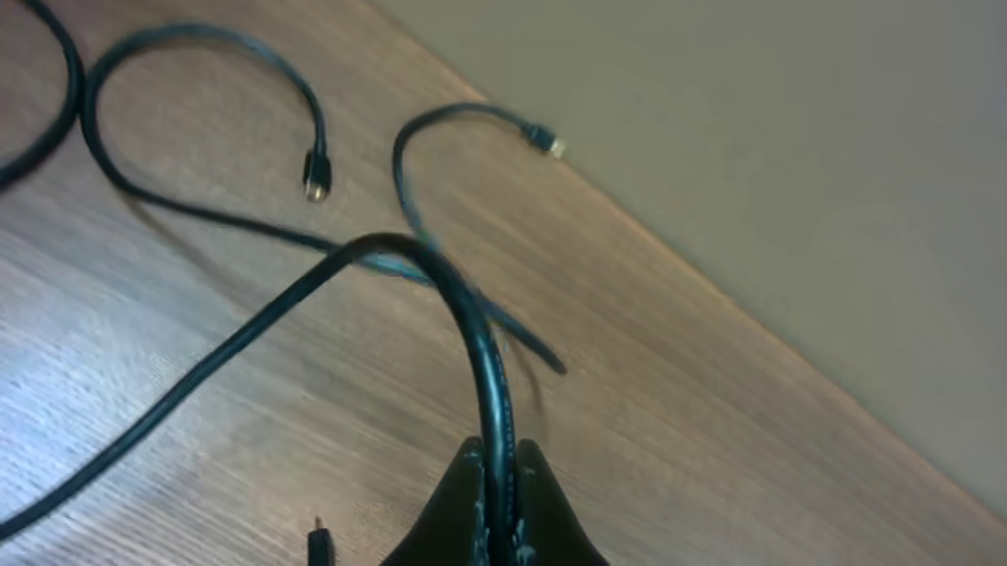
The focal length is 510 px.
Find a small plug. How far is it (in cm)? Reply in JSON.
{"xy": [317, 159], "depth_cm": 30.0}
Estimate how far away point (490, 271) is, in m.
0.334
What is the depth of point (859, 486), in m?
0.428
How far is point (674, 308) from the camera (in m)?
0.405
